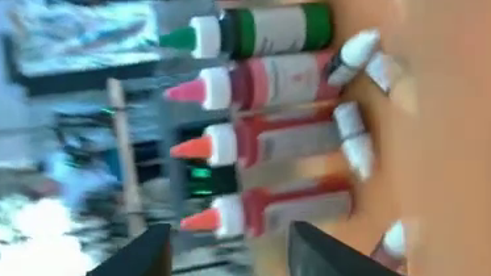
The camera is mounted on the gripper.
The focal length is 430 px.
Q: Estimate the straight-line distance from the gripper tips to the white cap at column 204, row 23.
A: 7.9 inches.
